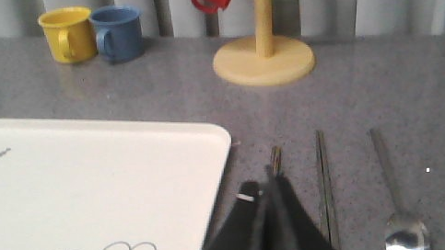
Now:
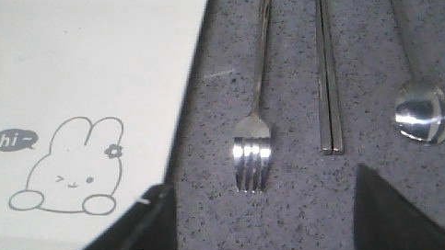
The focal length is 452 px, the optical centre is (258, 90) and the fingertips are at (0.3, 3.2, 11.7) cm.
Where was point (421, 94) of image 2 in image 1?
[406, 226]
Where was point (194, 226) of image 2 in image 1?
out of view
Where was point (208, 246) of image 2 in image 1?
out of view
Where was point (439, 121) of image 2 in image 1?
[423, 249]
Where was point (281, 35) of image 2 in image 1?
[289, 177]
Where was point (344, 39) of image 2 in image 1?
[340, 181]
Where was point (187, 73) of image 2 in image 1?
[211, 206]
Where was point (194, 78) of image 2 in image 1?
[217, 211]
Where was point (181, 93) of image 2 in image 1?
[206, 222]
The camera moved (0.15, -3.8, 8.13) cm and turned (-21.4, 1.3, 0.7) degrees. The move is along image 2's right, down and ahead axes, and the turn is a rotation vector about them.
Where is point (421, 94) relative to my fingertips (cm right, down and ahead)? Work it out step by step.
In image 1: (406, 226)
Lens distortion: small
Without the rotation = (406, 226) rotated by (21.4, -1.3, -0.7) degrees = (390, 51)
Shift in y = 51 - 94 = -43 px
Pixels from centre = 51 - 90 = -39 px
Depth = (focal length · move down - pixels from centre · move ahead) / shift = (452 · (-3.8) - (-39) · 8.13) / (-43) = (-1717.6 - (-317.07)) / (-43) = -1400.53 / (-43) = 32.6 cm
Right of the camera ≈ 11.6 cm
Down from the camera ≈ 0.3 cm
From the fingertips = (right, down, depth) - fingertips = (11.6, 0.3, 32.6) - (0.3, 3.2, 11.7) = (11.3, -2.9, 20.9) cm
Between the fingers? no
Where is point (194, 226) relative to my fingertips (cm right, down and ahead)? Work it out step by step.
In image 1: out of view, so can't triangulate
Estimated depth ≈ 27.0 cm
Right of the camera = (x - centre x) · depth / focal length = (194 - 258) · 27.0 / 452 = -3.8 cm
Down from the camera = (y - centre y) · depth / focal length = (226 - 90) · 27.0 / 452 = 8.1 cm
From the fingertips = (right, down, depth) - fingertips = (-3.8, 8.1, 27.0) - (0.3, 3.2, 11.7) = (-4.1, 4.9, 15.3) cm
Between the fingers? no
